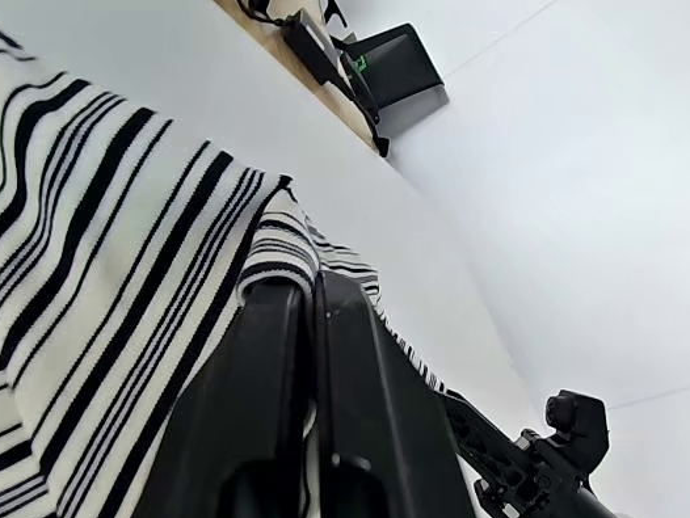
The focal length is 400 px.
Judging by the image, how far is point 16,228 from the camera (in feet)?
0.371

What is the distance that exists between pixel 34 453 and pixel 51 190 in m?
0.076

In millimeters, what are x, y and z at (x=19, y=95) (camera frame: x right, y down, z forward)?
(-106, -53, 124)

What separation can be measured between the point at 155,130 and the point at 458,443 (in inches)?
10.55

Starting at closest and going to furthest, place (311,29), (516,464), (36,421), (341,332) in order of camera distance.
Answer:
(341,332), (36,421), (516,464), (311,29)

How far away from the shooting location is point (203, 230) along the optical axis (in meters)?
0.127

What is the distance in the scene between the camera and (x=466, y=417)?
0.280 m

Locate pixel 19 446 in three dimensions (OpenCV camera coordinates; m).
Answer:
(-0.085, 0.049, 0.099)

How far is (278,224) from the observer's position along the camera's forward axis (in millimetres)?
101

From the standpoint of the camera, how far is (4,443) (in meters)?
0.097

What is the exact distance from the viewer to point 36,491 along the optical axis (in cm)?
9.7

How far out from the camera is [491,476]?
0.256 meters

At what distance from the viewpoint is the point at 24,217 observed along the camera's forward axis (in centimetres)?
11.5

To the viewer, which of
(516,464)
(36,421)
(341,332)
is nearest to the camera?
(341,332)

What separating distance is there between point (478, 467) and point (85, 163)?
0.275 metres

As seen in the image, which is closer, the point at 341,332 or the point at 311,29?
the point at 341,332

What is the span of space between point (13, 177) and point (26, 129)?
18 mm

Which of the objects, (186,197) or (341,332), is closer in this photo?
(341,332)

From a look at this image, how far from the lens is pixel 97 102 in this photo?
13.6 centimetres

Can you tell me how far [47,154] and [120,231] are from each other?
1.38 inches

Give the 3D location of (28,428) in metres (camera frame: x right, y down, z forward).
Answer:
(-0.085, 0.045, 0.101)

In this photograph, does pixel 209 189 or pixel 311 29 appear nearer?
pixel 209 189

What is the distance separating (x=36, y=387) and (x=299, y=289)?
84mm
